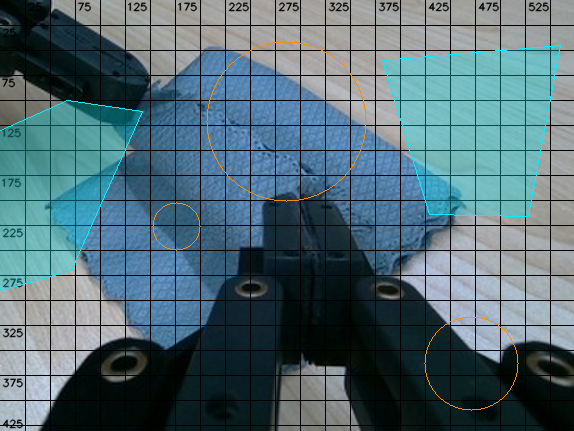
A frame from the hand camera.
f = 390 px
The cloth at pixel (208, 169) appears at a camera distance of 11.9 centimeters.
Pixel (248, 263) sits 8.4 centimeters from the camera.
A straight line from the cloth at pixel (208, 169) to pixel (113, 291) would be 6.1 centimeters long.
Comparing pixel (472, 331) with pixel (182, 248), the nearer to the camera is pixel (472, 331).
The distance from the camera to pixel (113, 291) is 14.0 centimeters.
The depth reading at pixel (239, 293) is 6.8 centimeters.
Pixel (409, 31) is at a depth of 22.8 centimeters.
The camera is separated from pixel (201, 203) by 11.9 centimeters.
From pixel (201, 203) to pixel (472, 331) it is 9.5 centimeters.
